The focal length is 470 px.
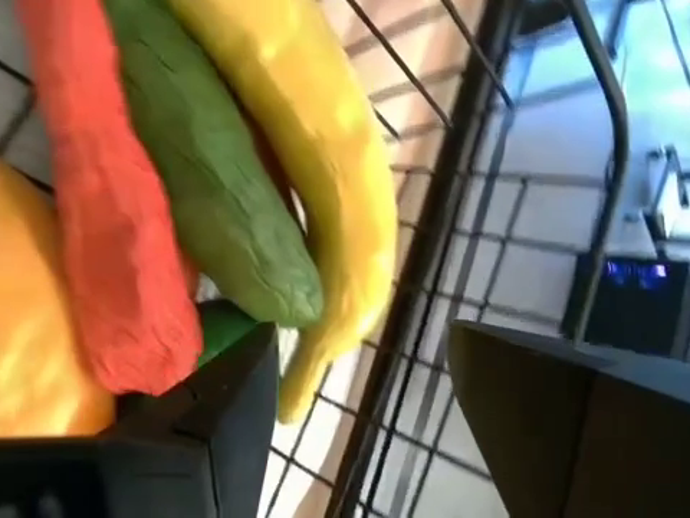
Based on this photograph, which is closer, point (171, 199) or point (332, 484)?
point (171, 199)

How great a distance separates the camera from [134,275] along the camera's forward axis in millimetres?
121

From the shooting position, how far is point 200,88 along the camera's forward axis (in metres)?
0.14

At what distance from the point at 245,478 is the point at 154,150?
10.0 centimetres

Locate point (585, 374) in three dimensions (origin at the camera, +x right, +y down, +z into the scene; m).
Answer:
(0.034, 0.016, 0.067)

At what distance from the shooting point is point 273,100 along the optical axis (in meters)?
0.15

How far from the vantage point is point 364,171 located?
168mm

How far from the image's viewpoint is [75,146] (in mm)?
112

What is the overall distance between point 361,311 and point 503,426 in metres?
0.10

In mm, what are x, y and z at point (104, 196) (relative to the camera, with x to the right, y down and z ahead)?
(-62, -16, 116)

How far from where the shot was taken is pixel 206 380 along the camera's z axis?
0.238 ft

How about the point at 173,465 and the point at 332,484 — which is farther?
the point at 332,484

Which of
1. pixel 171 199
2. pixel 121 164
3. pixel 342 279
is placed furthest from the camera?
pixel 342 279

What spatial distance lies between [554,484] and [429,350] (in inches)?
9.68

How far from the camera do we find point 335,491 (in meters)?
0.27

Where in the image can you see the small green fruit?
[230, 328]

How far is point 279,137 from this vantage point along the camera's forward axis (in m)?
0.15
